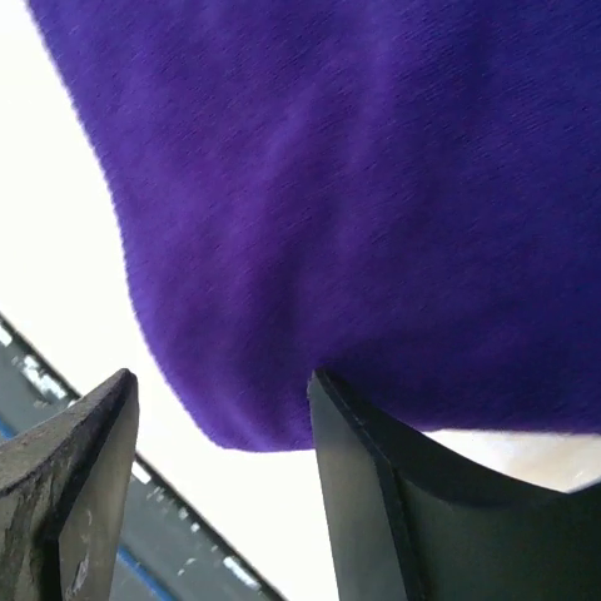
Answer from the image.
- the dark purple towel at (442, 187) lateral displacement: right by 0.05 metres
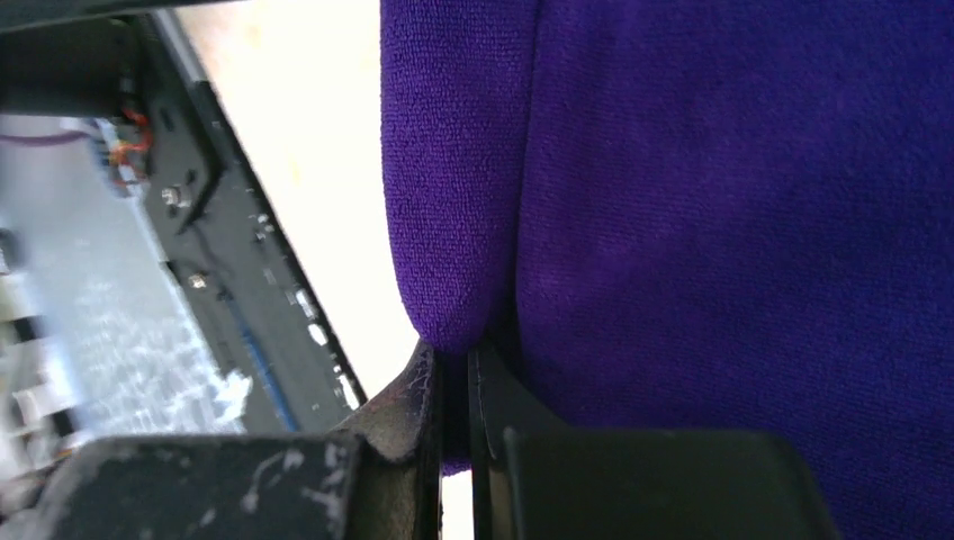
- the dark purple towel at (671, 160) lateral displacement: right by 0.05 metres
